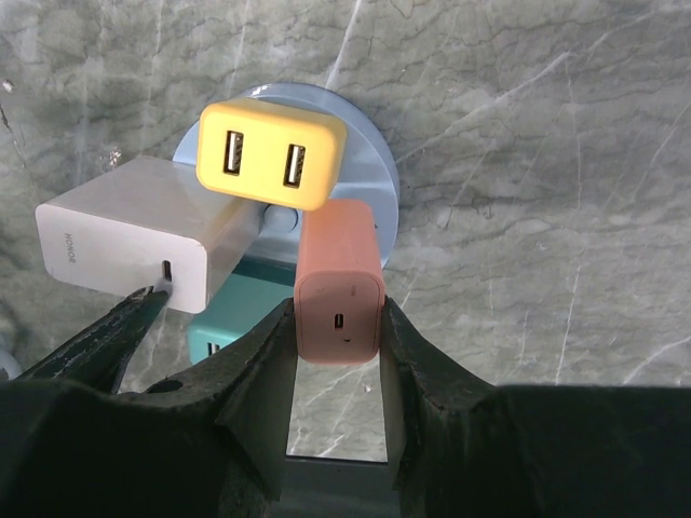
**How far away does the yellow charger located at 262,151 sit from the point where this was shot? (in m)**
0.121 meters or so.

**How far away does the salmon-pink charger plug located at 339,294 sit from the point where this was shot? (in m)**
0.127 meters or so.

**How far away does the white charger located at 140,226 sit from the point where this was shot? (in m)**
0.126 meters or so.

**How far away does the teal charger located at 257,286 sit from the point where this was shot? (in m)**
0.176 meters or so.

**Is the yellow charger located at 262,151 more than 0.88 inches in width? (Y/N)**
Y.

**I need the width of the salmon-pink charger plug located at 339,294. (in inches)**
Just about 1.0 inches.

